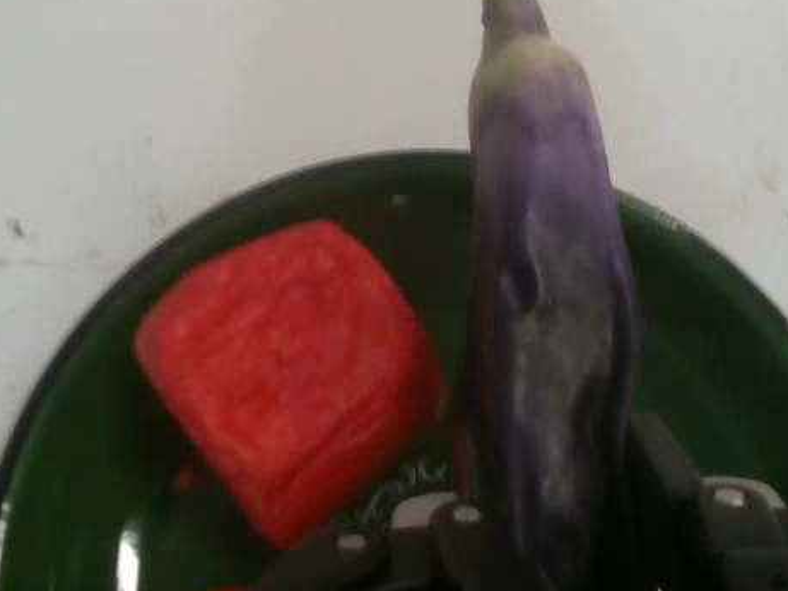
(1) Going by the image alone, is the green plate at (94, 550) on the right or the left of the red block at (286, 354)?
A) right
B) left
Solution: B) left
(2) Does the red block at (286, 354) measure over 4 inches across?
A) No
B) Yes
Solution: A) No
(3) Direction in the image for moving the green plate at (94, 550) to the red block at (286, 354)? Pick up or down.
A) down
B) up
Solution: B) up
